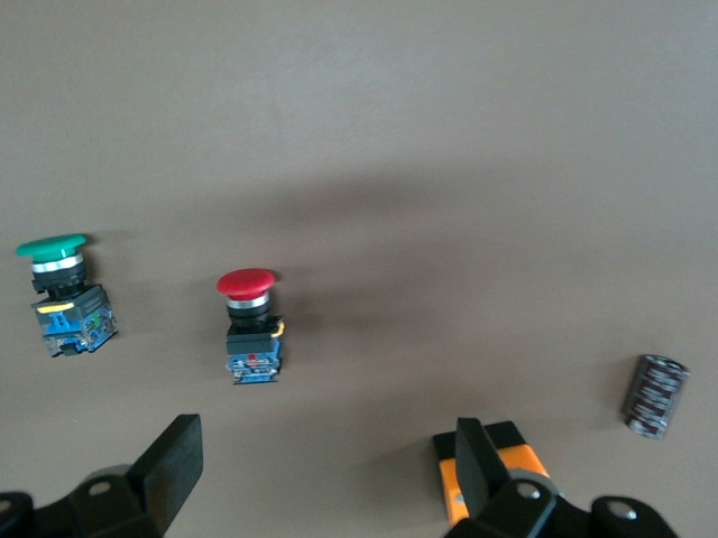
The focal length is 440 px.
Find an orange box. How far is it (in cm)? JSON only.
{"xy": [523, 458], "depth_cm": 32.6}
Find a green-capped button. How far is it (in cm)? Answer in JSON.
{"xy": [62, 295], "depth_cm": 28.4}
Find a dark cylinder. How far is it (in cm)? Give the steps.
Location: (655, 395)
Endpoints: (637, 433), (667, 358)
Apparent size = sqrt((667 - 637)**2 + (433 - 358)**2) = 81 px
True size ~ 6.6 cm
Distance = focal length * true size / apparent size = 440 * 6.6 / 81 = 35.9 cm
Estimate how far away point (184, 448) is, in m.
0.135
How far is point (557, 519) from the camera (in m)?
0.099
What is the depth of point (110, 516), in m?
0.097
